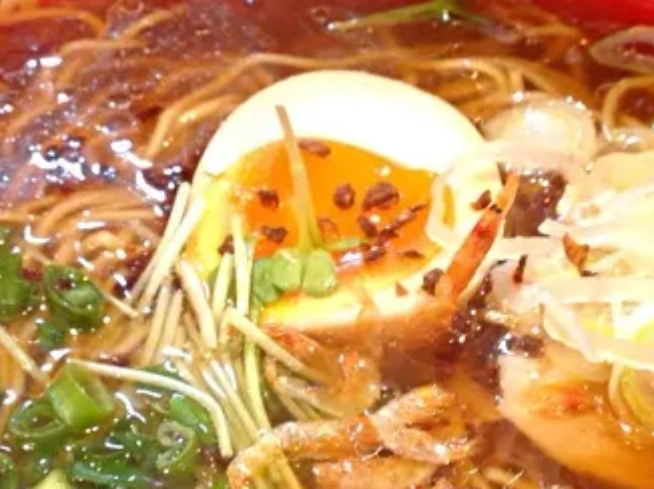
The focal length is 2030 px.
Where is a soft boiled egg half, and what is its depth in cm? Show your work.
Position in the image: (344, 187)
Endpoints: (195, 183), (484, 199)
Span in the image = sqrt((484 - 195)^2 + (199 - 183)^2) = 289 px
Real span ≈ 4.6 cm
Depth = focal length * real span / span in the image = 2030 * 4.6 / 289 = 32.3 cm
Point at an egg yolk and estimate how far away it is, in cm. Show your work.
Position in the image: (342, 205)
Endpoints: (233, 179), (426, 227)
Span in the image = sqrt((426 - 233)^2 + (227 - 179)^2) = 199 px
Real span ≈ 3.1 cm
Depth = focal length * real span / span in the image = 2030 * 3.1 / 199 = 31.6 cm
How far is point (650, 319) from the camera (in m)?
0.29
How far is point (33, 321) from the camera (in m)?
0.30
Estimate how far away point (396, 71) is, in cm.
34.3
